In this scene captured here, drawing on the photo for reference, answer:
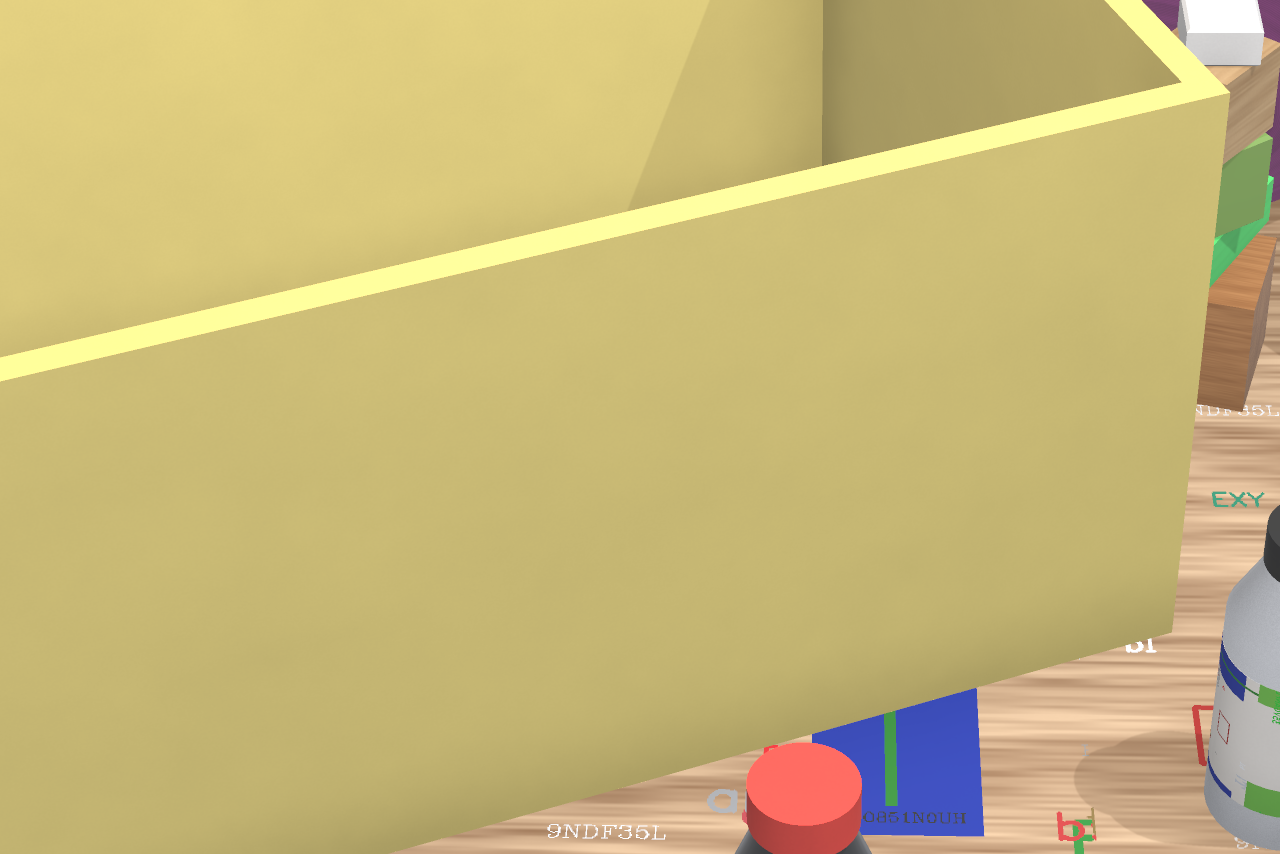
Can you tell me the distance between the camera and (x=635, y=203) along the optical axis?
122.0 centimetres

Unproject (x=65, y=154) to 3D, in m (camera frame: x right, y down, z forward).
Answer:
(-0.212, -0.101, 1.115)

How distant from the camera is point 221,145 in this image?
113.6 centimetres

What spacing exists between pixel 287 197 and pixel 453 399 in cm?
31.3

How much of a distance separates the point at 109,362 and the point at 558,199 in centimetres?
40.8

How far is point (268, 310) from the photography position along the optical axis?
83.2cm

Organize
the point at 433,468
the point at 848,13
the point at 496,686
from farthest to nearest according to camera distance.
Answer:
1. the point at 848,13
2. the point at 496,686
3. the point at 433,468

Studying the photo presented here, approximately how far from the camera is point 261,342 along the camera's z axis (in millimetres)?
833

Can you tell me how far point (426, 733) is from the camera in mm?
945

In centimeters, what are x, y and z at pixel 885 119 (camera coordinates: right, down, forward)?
(9.4, -11.8, 115.7)

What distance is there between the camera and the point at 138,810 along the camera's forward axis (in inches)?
36.30

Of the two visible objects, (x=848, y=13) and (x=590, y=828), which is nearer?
(x=590, y=828)

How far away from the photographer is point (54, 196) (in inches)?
44.24

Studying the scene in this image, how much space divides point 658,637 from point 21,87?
1.075ft

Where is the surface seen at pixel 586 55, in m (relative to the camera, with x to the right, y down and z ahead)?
(-0.021, -0.144, 1.169)

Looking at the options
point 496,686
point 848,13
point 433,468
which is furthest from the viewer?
point 848,13

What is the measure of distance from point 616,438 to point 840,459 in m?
0.079

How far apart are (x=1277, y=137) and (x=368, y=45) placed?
1.284ft

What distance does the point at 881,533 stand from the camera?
3.157 ft

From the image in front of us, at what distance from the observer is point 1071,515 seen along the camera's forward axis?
988 millimetres

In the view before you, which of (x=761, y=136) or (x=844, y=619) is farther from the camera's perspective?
(x=761, y=136)

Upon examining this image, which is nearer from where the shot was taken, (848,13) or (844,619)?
(844,619)

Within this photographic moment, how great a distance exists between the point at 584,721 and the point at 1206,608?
9.15 inches
